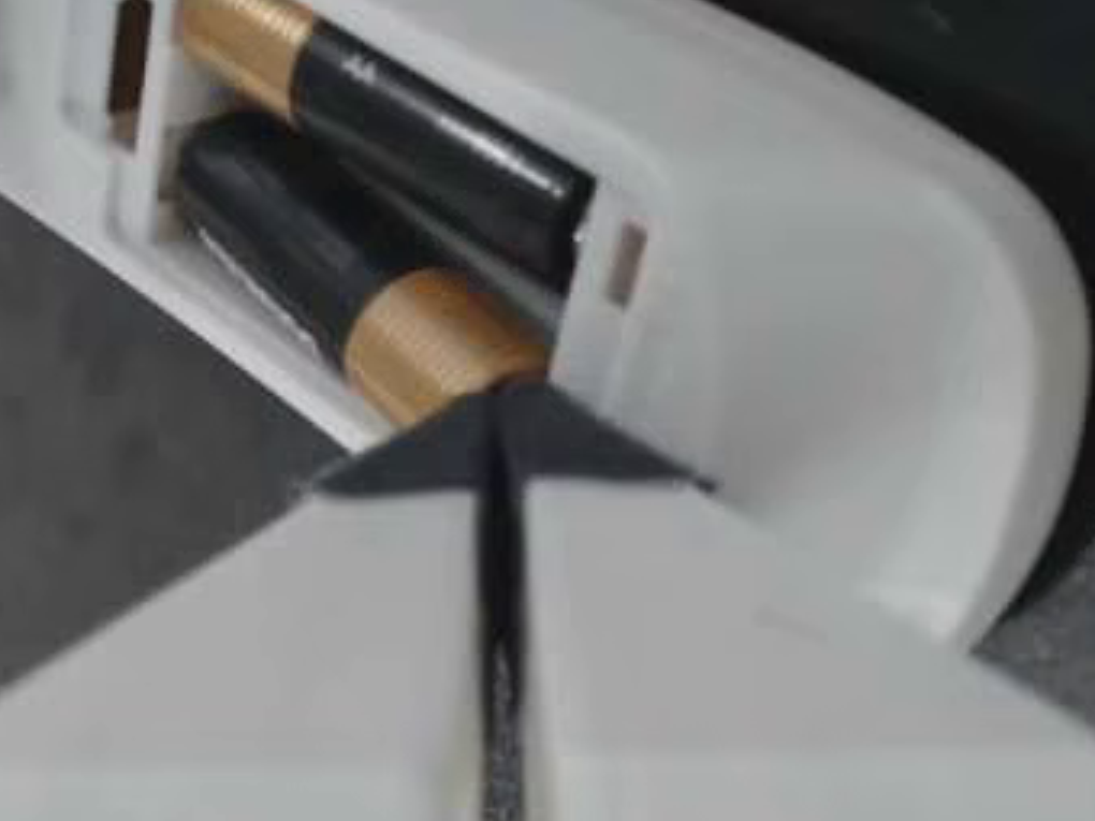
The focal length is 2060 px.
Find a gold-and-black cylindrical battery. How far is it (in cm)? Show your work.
Location: (333, 255)
Edges: (301, 328), (399, 217)
Apparent span = sqrt((399 - 301)^2 + (328 - 217)^2) = 148 px
Real span: about 1.3 cm
Distance from the camera = focal length * real span / apparent span = 2060 * 1.3 / 148 = 18.1 cm
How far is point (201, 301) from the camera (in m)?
0.192
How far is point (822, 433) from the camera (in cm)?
14.8
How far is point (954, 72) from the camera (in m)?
0.156
